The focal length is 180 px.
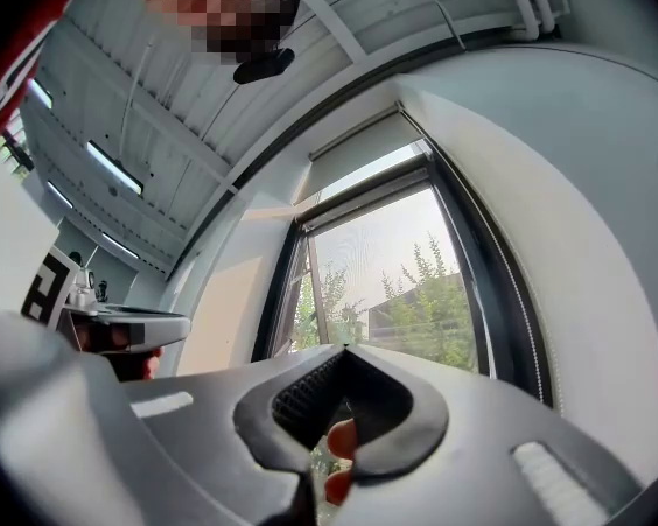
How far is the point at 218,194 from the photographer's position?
6.020ft

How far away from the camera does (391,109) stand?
86.9 cm

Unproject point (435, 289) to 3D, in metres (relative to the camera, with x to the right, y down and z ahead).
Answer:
(0.393, 0.102, 0.585)

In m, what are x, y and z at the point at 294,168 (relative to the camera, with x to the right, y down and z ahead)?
(-0.230, -0.608, 1.060)

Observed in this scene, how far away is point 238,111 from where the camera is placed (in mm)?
1236

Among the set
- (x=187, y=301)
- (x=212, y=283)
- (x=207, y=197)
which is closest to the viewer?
(x=212, y=283)

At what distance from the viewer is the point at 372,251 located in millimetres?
755

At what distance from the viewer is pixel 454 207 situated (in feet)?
1.318

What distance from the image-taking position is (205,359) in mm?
442

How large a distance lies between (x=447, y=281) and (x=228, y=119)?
214.6cm

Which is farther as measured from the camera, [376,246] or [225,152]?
[225,152]

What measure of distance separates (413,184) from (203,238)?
2844mm

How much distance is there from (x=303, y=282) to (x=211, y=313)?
1.466ft

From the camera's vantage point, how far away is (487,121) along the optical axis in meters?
0.145

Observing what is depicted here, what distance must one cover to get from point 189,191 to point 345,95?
2.360 metres

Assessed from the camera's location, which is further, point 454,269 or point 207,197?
point 207,197

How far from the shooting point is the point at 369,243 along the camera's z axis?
770 millimetres

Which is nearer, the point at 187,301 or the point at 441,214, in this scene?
the point at 441,214

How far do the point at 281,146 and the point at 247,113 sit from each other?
453mm

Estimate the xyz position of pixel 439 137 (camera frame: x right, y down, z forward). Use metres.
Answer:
(0.355, -0.417, 0.440)

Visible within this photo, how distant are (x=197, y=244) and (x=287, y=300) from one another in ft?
8.957

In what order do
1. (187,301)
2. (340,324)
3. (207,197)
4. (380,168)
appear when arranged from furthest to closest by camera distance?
(207,197) > (187,301) > (340,324) > (380,168)

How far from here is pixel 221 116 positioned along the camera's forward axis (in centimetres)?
126.8
